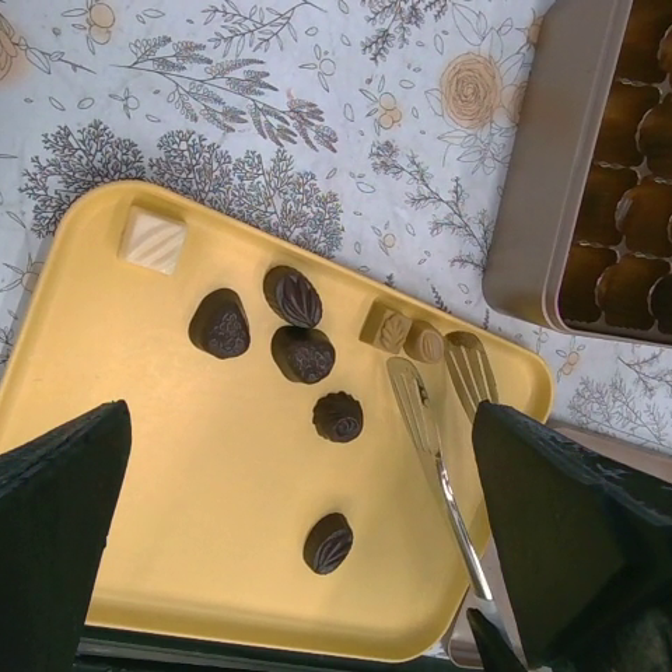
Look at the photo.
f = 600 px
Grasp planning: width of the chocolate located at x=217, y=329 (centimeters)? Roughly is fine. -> Probably around 3 cm.
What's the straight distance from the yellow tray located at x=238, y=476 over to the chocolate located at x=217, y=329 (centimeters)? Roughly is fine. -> approx 9 cm
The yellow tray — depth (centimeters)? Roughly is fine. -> 33 cm or so.
